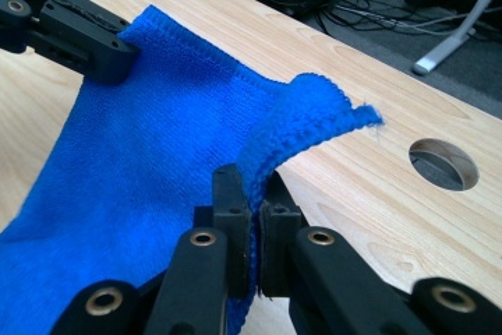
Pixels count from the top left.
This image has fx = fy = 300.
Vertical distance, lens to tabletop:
18 cm.
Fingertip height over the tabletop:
9 cm.
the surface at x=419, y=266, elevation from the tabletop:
0 cm.
